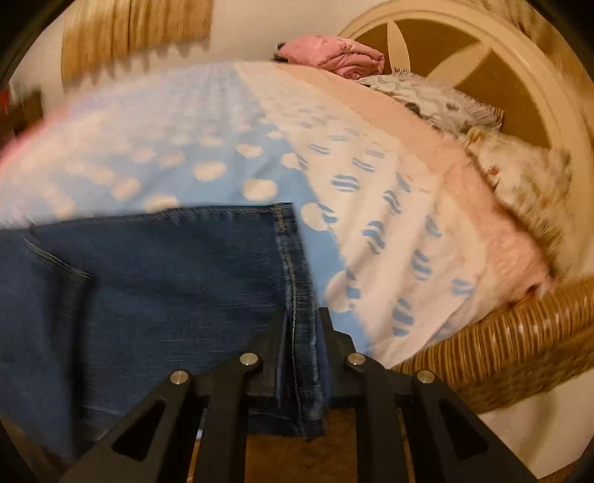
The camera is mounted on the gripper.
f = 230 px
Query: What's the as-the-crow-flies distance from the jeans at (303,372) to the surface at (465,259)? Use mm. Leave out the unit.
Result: 205
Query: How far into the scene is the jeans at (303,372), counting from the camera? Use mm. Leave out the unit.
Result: 112
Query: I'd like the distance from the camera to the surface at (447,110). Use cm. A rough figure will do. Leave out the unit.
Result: 50
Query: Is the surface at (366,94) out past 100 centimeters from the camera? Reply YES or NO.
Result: NO.
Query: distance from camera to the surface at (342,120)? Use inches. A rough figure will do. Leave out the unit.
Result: 14
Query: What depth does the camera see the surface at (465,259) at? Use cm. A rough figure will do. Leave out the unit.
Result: 20
